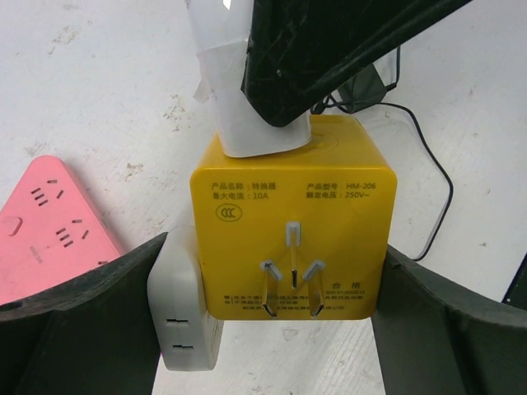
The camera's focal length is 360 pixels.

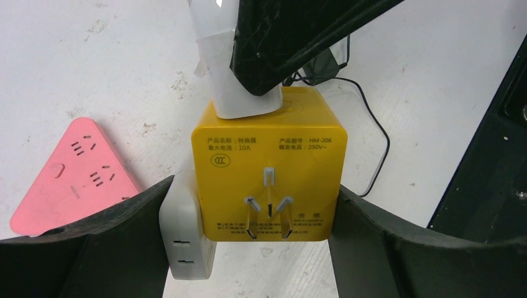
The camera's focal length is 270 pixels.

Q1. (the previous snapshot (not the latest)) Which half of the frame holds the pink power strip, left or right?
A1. Left.

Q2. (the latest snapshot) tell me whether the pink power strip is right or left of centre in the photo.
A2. Left.

